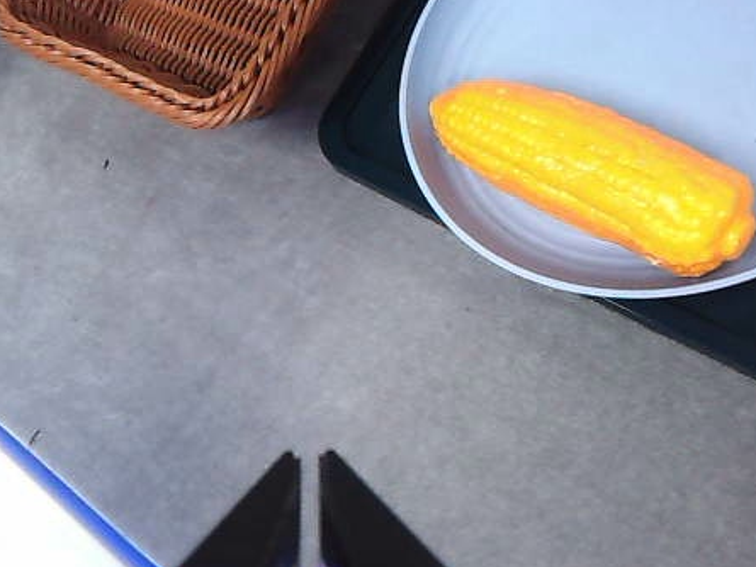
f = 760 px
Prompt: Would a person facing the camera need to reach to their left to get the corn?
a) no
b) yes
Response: b

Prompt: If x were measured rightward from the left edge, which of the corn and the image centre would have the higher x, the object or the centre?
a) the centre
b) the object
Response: b

